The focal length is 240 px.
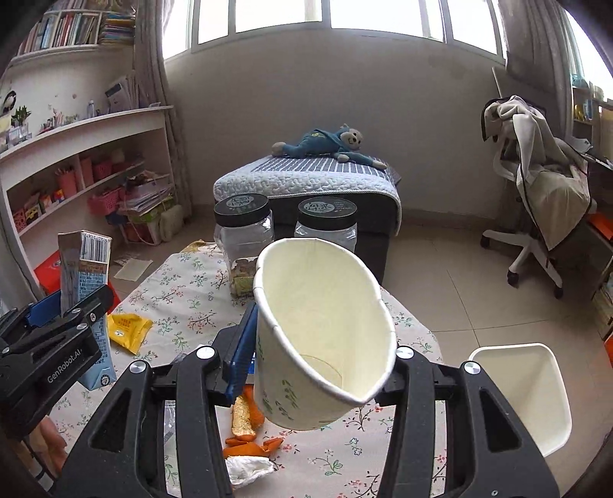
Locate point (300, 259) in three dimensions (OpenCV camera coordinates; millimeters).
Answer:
(-3, 4, 111)

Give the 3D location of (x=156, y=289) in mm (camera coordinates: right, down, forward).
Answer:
(-322, 83, 431)

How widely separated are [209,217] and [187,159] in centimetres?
39.0

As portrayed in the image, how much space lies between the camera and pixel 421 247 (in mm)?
1030

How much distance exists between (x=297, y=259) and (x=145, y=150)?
150.7cm

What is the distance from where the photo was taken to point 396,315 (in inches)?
14.88

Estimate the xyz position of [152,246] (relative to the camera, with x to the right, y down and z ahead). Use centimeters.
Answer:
(-85.9, -2.3, 112.0)

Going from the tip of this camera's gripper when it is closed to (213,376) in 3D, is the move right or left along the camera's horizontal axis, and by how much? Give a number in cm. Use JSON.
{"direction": "left", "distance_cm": 3.3}

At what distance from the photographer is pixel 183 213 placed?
4.198ft

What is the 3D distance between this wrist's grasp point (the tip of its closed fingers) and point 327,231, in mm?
217

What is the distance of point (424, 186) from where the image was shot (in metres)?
1.126

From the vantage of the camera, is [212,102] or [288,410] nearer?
[288,410]

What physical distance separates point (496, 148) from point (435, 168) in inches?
16.64

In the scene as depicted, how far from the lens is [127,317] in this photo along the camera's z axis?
0.339 m

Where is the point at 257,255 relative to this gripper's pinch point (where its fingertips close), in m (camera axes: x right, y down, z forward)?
(-0.081, -0.028, 0.249)

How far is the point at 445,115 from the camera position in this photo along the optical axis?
0.901 metres

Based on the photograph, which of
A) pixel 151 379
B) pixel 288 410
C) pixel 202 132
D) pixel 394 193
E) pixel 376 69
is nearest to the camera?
pixel 151 379

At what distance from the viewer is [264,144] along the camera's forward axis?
1138 mm

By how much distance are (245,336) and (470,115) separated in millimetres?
1382

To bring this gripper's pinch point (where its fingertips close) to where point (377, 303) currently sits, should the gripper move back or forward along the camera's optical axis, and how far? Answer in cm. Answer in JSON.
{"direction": "back", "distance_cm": 3.7}

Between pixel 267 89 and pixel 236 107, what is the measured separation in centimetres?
19.2

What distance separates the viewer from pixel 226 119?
1.083m

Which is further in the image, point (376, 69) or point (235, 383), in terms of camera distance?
point (376, 69)

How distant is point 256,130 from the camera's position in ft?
3.617

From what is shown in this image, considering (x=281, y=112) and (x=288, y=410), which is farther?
(x=281, y=112)

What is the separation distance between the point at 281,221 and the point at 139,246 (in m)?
1.010

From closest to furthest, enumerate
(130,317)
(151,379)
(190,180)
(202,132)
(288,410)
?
(151,379)
(288,410)
(130,317)
(202,132)
(190,180)
